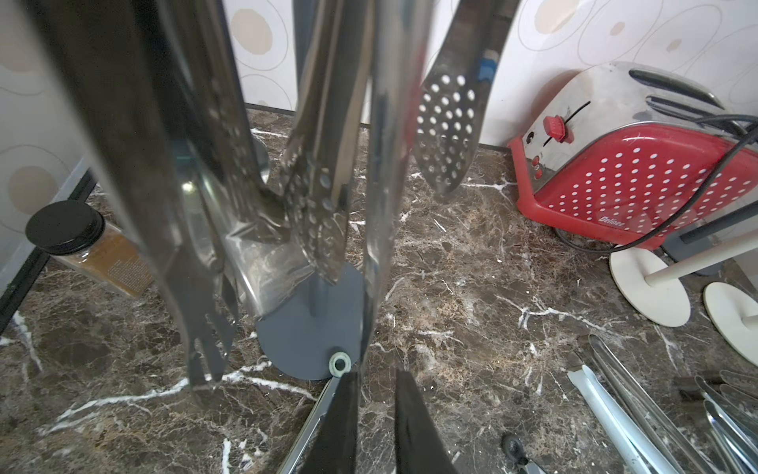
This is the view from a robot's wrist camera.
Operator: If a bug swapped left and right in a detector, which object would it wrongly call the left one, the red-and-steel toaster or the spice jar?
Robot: The red-and-steel toaster
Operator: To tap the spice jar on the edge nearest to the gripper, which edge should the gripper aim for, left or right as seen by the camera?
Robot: Right
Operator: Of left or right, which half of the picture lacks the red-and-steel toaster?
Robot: Left
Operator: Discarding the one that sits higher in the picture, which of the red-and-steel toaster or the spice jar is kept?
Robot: The spice jar
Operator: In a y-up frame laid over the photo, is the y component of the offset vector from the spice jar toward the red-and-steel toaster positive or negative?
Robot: Positive
